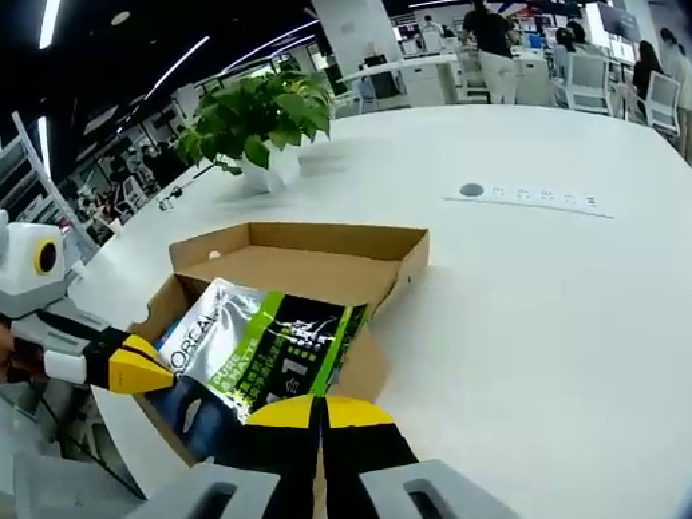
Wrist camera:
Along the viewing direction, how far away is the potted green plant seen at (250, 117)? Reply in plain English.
The distance from the camera to the potted green plant seen at (250, 117) is 0.510 m.
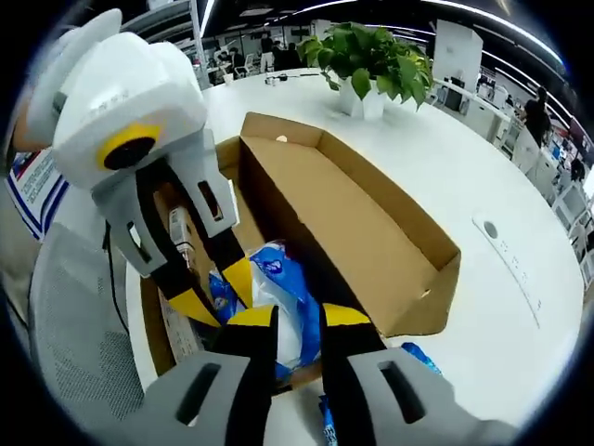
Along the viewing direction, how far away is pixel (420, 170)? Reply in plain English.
The distance from the camera to pixel (420, 170) is 0.330 m.
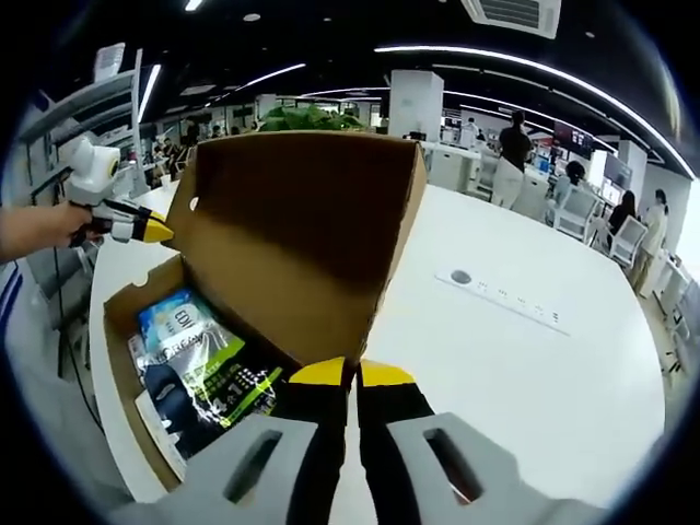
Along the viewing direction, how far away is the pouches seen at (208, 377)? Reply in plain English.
The distance from the camera to the pouches seen at (208, 377) is 0.155 m.
